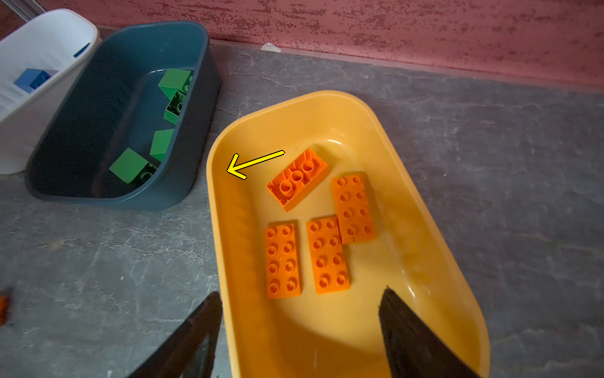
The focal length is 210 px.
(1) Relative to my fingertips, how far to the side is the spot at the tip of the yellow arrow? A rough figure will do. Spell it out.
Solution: left by seven centimetres
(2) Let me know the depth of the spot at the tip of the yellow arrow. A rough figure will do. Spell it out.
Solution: twenty-two centimetres
